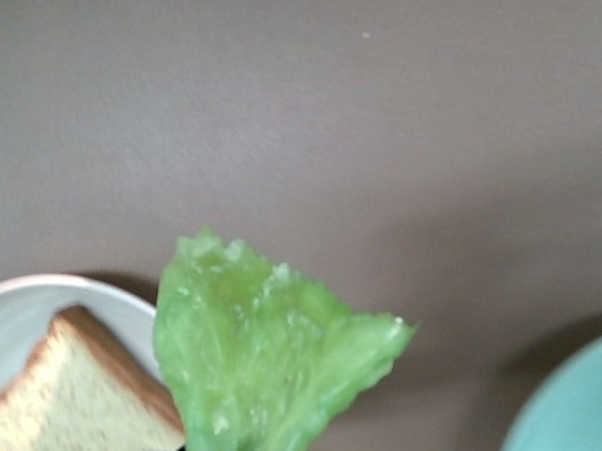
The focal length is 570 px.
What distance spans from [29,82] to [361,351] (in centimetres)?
25.7

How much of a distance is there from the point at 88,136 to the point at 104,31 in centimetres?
5.5

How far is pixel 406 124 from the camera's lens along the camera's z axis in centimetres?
26.6

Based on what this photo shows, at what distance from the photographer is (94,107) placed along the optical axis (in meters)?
0.294

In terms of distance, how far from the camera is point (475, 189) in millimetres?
263

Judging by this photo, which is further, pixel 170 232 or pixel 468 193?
pixel 170 232

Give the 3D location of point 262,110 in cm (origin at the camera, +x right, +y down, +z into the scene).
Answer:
(-1.9, -5.7, 27.8)

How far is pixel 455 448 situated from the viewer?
27.7cm

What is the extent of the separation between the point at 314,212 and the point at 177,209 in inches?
2.82

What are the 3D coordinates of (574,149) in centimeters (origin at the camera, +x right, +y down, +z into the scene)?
(12.3, -3.4, 25.3)

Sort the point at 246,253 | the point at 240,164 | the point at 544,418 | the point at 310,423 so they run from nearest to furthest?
the point at 310,423 → the point at 246,253 → the point at 544,418 → the point at 240,164

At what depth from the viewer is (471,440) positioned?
0.902 feet

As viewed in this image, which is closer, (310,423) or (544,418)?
(310,423)

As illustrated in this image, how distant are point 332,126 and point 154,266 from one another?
0.118 m

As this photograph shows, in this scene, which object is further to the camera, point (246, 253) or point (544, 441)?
point (544, 441)

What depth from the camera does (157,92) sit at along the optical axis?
0.287 meters

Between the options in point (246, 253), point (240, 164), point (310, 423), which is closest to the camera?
point (310, 423)

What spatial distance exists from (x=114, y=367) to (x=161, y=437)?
42 millimetres

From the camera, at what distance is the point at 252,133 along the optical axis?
280 millimetres

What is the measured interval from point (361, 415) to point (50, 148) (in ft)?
0.706

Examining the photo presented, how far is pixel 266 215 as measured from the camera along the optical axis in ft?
0.928

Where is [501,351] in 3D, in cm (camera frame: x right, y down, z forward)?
(9.5, 6.0, 26.8)

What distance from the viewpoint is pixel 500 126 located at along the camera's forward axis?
25.8 centimetres
